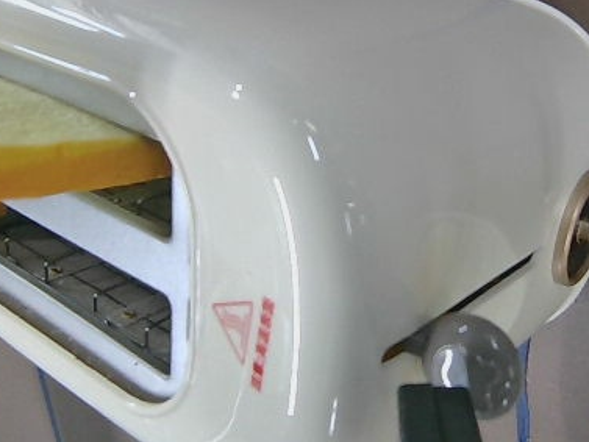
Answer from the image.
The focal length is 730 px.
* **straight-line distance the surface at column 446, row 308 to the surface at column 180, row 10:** 0.09 m
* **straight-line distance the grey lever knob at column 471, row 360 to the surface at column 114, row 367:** 0.11 m
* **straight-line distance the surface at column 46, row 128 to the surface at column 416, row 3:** 0.11 m
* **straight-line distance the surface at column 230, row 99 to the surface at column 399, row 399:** 0.07 m
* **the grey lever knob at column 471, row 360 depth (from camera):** 0.15 m
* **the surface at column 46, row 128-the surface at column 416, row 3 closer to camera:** The surface at column 46, row 128
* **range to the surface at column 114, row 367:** 0.22 m
